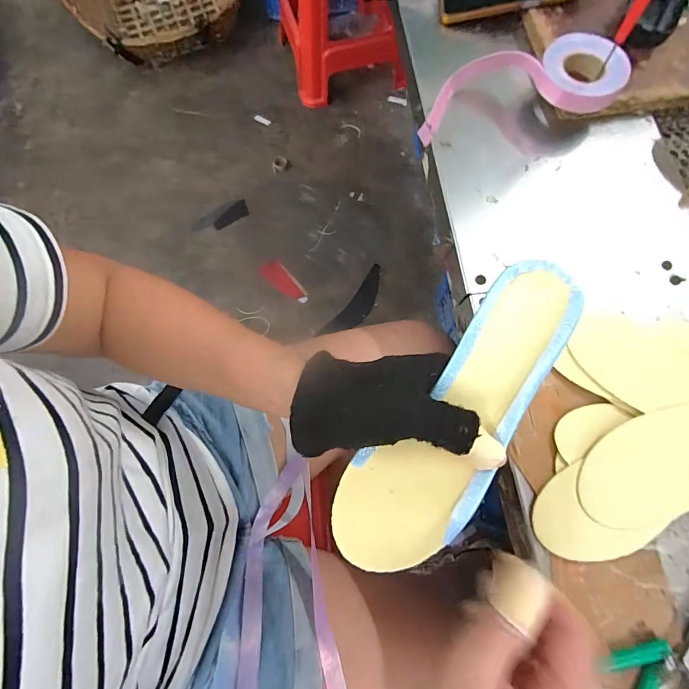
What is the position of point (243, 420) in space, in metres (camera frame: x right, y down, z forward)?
(-0.108, 0.081, 0.409)

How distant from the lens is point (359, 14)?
1481mm

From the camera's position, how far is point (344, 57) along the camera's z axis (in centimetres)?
125.0

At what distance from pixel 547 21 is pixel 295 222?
0.871 meters

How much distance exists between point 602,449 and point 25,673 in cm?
35.4

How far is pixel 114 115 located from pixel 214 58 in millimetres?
423

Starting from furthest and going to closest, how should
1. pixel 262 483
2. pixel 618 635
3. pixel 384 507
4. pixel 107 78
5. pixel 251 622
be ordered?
pixel 107 78, pixel 262 483, pixel 251 622, pixel 618 635, pixel 384 507

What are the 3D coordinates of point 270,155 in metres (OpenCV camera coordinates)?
(-0.252, -0.639, 1.292)

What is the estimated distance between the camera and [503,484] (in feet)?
1.031

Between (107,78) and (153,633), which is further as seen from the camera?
(107,78)

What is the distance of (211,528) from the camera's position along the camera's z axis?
13.02 inches

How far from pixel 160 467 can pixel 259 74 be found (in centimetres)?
150.8

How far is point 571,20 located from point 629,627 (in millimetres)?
583

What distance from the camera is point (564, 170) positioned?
0.386 meters

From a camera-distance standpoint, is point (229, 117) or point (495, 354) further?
point (229, 117)

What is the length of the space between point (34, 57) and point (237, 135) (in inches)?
33.11

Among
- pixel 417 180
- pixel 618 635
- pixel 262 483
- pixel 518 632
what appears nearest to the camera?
pixel 518 632

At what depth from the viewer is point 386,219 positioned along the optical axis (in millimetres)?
1208

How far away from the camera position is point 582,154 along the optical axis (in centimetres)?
38.4

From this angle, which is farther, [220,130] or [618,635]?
[220,130]

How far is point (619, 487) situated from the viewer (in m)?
0.282

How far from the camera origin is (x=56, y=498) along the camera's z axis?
0.554 feet

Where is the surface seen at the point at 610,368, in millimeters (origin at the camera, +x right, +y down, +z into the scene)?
(217, 20, 311)
